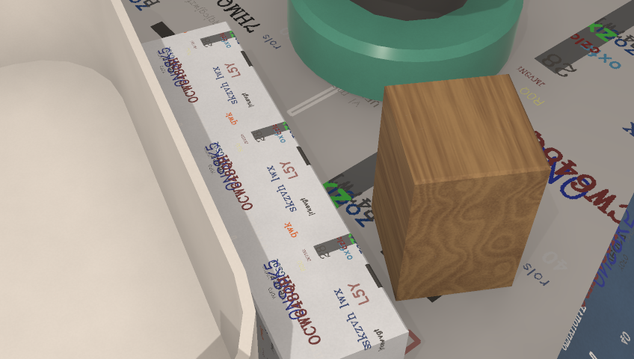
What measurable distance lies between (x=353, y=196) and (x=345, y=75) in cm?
6.6

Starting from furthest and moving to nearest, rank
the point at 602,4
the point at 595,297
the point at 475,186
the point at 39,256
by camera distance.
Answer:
the point at 602,4 > the point at 39,256 > the point at 475,186 > the point at 595,297

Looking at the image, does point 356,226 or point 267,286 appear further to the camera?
point 356,226

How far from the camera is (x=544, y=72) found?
450 mm

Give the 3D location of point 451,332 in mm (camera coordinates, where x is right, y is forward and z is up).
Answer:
(53, 350, -61)

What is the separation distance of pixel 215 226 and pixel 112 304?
92mm

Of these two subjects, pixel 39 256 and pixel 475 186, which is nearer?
pixel 475 186

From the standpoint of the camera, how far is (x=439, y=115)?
322mm

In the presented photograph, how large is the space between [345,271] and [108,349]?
0.10 meters

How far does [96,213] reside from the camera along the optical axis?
0.38 meters

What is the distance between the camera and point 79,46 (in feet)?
1.42

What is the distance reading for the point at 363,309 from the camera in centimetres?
31.0

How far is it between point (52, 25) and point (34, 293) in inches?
5.58

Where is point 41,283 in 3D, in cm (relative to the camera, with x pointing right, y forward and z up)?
(-11.2, 35.7, -4.2)

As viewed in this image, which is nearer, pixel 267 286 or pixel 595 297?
pixel 595 297

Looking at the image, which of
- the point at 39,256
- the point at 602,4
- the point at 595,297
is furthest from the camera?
the point at 602,4

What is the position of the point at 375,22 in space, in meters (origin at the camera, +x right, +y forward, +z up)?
(0.028, 0.419, 0.075)

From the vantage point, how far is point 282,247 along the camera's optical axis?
1.071 ft

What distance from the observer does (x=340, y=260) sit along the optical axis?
323 millimetres

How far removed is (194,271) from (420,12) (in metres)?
0.16

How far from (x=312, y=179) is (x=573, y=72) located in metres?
0.18

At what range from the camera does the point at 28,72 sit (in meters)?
0.44

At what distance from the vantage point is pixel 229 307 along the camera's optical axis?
0.978ft
